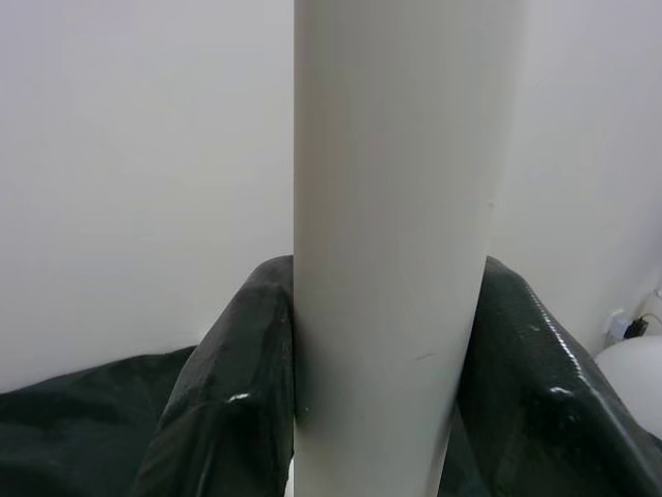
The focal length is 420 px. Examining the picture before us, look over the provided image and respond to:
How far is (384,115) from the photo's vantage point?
0.057 metres

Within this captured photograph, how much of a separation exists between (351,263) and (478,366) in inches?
1.13

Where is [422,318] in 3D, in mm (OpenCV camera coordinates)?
(14, 11, 65)

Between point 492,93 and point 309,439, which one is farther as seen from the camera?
point 309,439

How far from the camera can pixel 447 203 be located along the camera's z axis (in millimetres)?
61

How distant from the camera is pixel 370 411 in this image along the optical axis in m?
0.073

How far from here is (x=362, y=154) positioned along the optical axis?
0.195 feet

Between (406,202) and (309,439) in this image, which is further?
(309,439)

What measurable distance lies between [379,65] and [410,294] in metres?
0.033

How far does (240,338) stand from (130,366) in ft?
1.730

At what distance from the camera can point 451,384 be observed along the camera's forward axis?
0.074 metres

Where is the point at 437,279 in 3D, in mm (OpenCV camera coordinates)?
(16, 5, 64)

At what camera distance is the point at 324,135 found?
6.1 cm

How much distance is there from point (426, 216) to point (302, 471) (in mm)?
59

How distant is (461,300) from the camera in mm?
67

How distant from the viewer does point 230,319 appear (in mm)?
67

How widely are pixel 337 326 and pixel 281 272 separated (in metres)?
0.020

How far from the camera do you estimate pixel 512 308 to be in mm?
67

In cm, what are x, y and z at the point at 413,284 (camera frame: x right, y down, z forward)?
(1.3, 0.5, 6.3)
